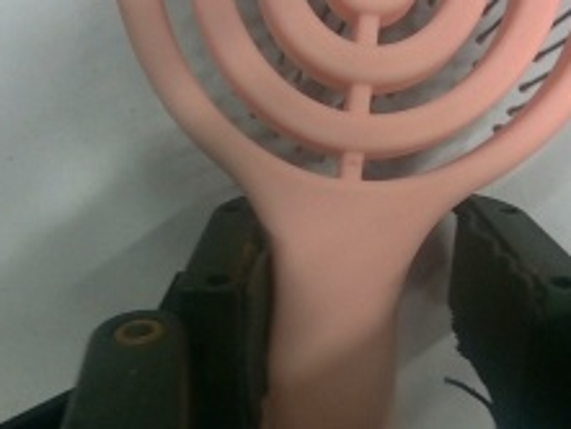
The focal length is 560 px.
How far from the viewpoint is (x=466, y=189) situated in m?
0.078

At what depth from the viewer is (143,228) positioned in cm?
11.1

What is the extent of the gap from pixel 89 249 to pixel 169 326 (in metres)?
0.051

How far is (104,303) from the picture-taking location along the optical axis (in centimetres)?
11.1

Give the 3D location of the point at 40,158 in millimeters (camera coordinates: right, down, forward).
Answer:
(-48, -11, 113)

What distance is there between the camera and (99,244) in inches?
4.38

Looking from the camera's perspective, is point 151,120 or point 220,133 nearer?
point 220,133

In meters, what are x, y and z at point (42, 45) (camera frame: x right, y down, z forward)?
(-0.048, -0.033, 0.113)

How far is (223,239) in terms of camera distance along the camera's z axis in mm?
79

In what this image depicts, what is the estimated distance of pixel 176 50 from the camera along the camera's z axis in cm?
7.7

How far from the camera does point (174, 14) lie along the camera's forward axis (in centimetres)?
10.9

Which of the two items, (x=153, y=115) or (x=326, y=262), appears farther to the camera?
(x=153, y=115)

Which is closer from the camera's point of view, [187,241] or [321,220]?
[321,220]

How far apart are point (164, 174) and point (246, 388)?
5.4 centimetres

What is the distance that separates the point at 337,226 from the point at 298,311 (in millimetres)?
13

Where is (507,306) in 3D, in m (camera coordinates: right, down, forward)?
(0.029, 0.012, 0.071)

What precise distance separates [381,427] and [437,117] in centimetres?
4.5

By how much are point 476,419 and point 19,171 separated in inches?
4.00

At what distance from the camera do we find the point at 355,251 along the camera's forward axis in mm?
78

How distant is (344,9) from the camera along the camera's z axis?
7.8cm

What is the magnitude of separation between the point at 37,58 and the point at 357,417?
0.298 feet
